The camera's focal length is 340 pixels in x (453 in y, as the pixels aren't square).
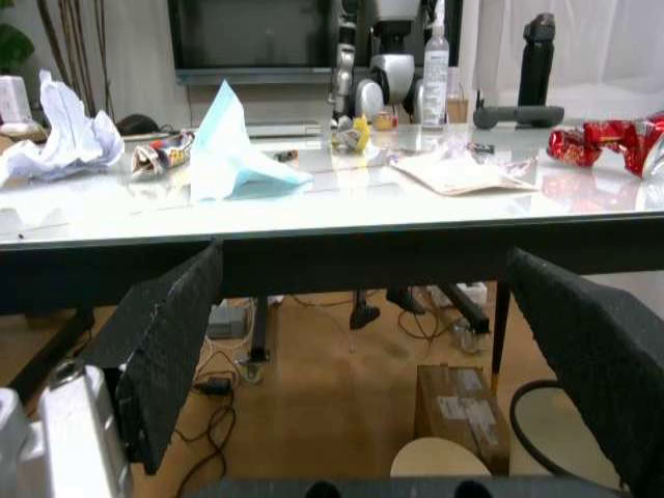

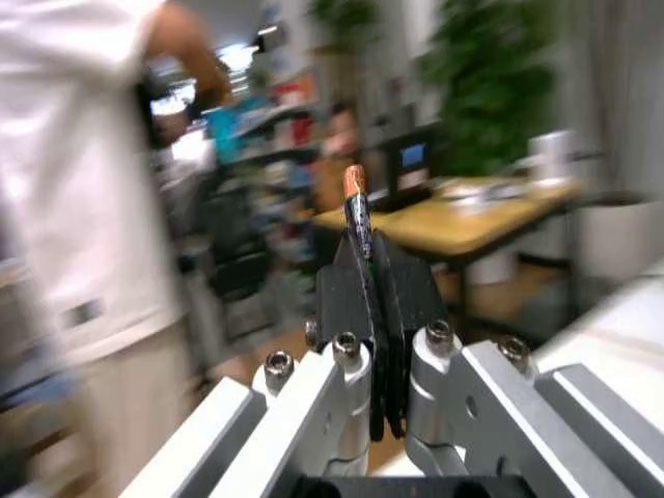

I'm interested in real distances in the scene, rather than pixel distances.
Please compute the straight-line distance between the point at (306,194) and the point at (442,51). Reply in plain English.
Just about 128.6 centimeters.
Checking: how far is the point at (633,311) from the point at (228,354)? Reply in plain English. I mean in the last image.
My estimate is 241.0 centimeters.
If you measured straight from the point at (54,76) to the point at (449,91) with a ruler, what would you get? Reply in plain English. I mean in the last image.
Approximately 236.9 centimeters.
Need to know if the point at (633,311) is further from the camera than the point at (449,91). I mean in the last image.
no
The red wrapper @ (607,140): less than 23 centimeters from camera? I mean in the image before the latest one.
no
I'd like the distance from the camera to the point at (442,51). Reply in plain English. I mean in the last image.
Roughly 246.0 centimeters.
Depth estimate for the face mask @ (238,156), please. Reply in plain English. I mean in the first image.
32.0 centimeters or so.
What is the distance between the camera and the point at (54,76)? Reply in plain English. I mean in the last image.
Its depth is about 62.3 centimeters.
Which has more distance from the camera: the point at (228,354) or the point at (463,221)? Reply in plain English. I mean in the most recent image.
The point at (228,354) is further away.
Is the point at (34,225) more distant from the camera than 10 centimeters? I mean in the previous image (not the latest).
yes
